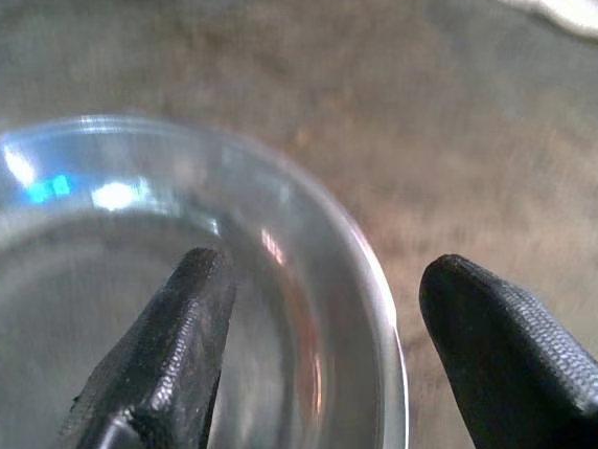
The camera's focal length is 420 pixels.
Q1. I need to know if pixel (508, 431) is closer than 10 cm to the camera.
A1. Yes.

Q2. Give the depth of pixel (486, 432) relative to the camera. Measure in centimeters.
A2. 7.4 cm.

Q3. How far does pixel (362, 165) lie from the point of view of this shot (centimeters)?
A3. 19.4 cm.

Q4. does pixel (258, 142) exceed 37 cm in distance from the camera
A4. No.

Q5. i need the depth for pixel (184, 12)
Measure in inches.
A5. 10.6 in.

